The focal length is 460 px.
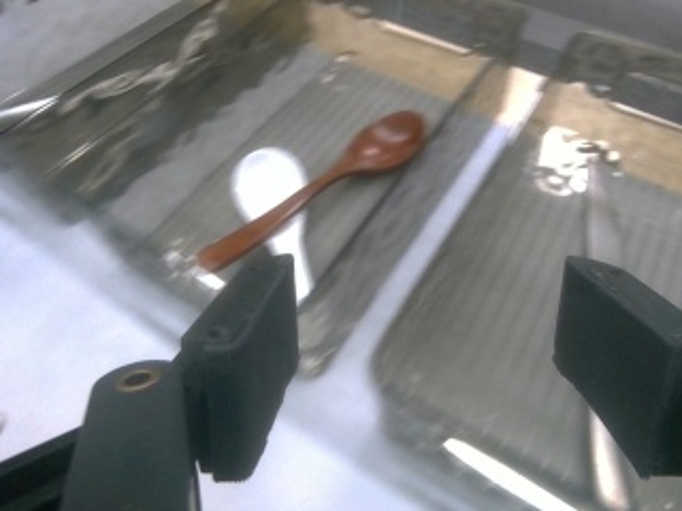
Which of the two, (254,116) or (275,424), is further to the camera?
(254,116)

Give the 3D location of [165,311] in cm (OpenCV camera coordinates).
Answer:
(-10.1, 3.3, 27.9)

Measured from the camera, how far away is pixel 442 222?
0.963 feet

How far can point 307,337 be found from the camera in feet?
0.669

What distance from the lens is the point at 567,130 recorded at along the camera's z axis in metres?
0.326

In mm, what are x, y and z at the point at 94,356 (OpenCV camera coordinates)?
(-135, 56, 268)

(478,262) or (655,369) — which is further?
(478,262)

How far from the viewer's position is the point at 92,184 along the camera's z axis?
0.318m

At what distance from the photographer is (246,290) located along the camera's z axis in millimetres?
85

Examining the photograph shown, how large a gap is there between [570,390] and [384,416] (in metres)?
0.097

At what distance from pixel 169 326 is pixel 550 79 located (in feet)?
0.885

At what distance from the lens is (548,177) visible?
30.7 centimetres

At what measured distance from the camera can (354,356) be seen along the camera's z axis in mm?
252

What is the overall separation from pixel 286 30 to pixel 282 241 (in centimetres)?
22.9

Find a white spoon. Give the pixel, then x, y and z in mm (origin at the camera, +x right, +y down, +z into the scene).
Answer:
(273, 192), at (-41, -39, 296)

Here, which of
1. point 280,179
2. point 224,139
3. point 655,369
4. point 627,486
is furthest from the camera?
point 224,139

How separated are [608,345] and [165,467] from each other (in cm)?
7.2

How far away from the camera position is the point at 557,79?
0.287m

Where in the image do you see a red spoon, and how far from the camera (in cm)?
(384, 143), 30.8 cm
